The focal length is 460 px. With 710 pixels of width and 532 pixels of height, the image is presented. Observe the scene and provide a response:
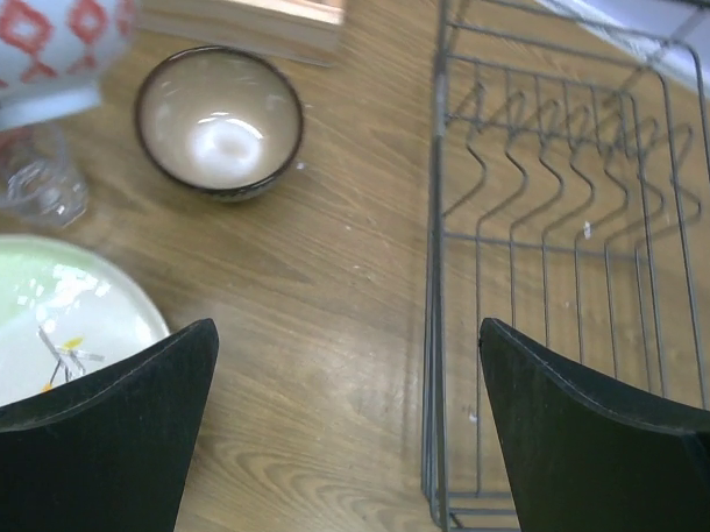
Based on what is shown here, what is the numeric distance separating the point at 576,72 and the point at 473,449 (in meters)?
0.383

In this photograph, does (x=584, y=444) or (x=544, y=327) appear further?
(x=544, y=327)

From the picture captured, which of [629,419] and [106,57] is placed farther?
[106,57]

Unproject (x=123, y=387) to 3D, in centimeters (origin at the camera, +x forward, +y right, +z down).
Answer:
(9.3, -4.7, 2.5)

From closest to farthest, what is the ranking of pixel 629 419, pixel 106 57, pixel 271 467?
pixel 629 419, pixel 106 57, pixel 271 467

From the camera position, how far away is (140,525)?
99mm

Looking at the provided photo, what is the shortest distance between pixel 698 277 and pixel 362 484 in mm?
371

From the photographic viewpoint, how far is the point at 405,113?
0.411 meters

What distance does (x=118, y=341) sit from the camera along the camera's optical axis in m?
0.275

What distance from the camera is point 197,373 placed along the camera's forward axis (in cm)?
13.2

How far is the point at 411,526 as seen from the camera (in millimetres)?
325

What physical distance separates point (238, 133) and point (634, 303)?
0.376 m

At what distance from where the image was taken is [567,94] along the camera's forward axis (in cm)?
45.1

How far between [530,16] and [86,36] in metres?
0.451

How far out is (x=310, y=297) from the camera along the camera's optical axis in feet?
1.159

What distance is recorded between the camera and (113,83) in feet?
1.205

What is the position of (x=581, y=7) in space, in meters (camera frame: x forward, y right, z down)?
(0.489, 0.247, -0.282)

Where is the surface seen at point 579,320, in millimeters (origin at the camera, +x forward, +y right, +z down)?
(389, 194, 47)

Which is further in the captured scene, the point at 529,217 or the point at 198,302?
the point at 529,217

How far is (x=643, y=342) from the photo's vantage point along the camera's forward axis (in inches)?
15.61

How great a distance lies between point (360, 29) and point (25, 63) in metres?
0.333

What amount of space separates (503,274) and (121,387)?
1.128ft

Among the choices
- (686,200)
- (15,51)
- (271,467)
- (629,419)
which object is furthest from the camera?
(686,200)
